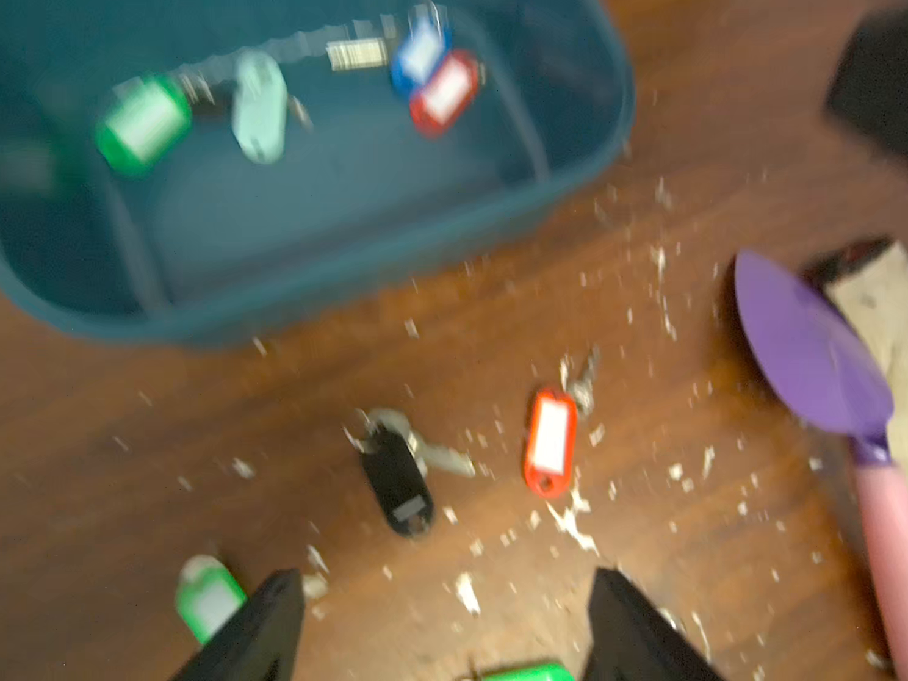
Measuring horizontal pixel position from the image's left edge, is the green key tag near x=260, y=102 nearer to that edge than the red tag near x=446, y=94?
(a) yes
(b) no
(a) yes

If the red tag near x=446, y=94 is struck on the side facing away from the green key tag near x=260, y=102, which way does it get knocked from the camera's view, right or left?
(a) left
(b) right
(a) left

